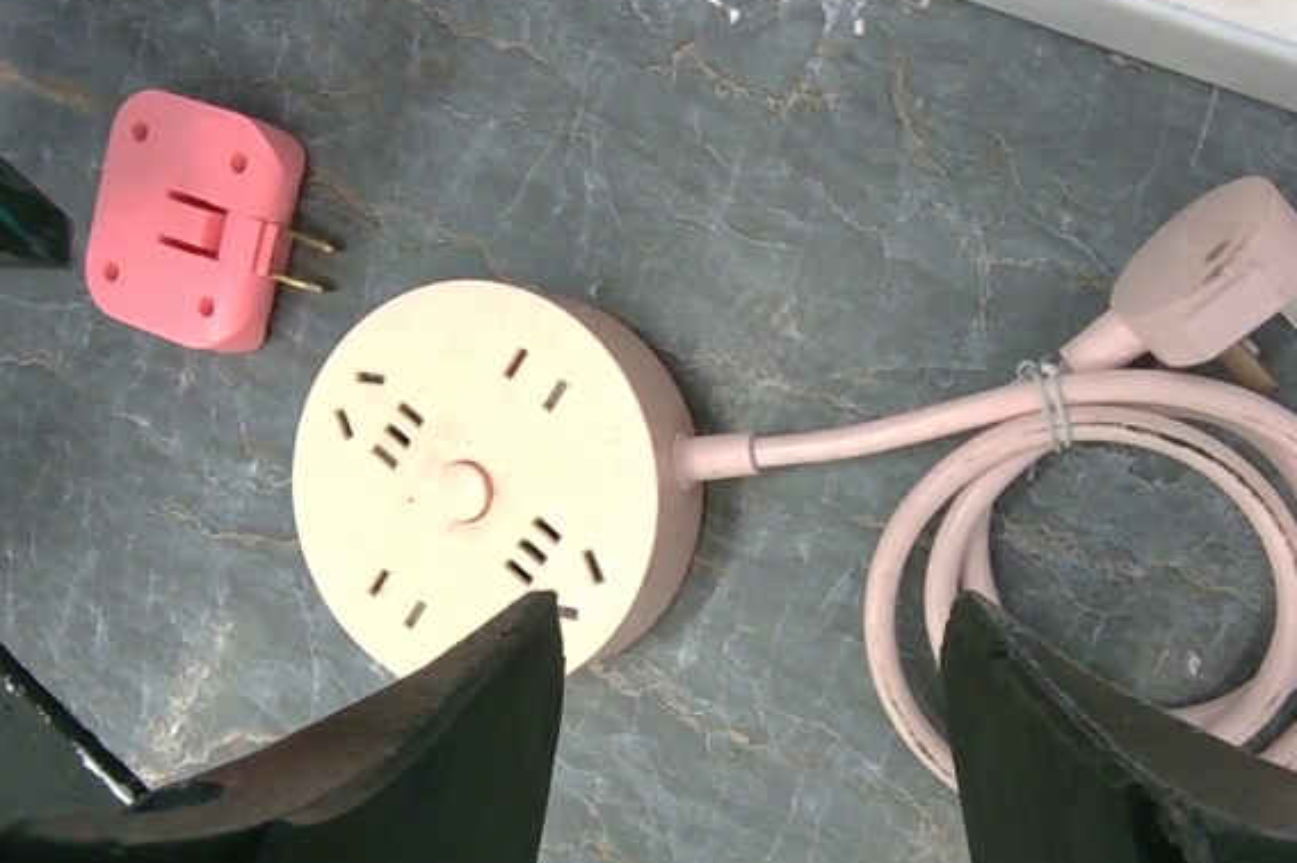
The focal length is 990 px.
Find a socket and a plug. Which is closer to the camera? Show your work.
Socket: pixel (487, 469), depth ≈ 23.3 cm
Plug: pixel (199, 220), depth ≈ 26.8 cm
Depths: 23.3 < 26.8
Closer to the camera: socket
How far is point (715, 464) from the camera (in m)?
0.230
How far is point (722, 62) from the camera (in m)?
0.240
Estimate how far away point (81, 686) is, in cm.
31.3
